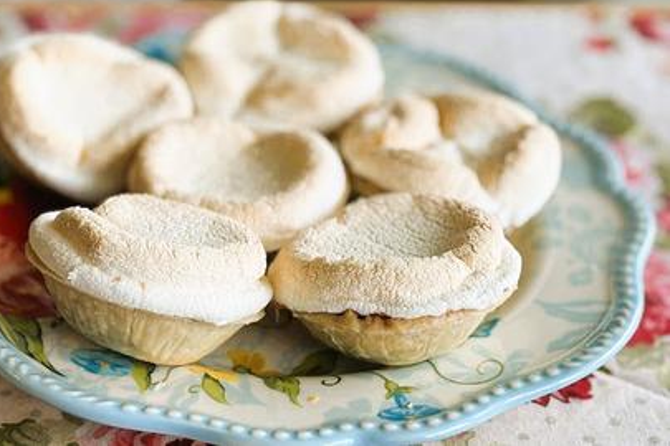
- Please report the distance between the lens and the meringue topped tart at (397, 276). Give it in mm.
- 502 mm
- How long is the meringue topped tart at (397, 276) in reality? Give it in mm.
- 74 mm
